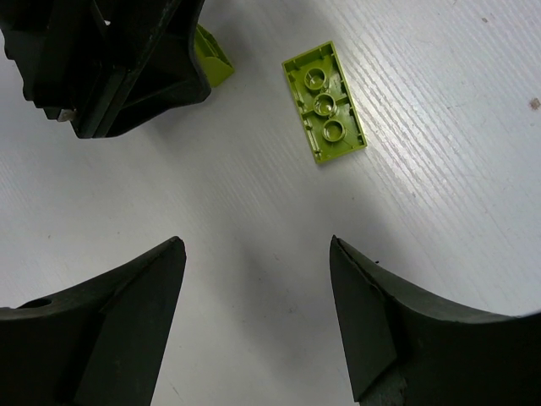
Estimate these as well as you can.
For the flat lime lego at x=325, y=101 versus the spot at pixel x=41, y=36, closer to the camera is the spot at pixel x=41, y=36.
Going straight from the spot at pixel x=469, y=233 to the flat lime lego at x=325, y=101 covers 4.8 inches.
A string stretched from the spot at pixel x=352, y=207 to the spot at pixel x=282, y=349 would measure 4.7 inches.
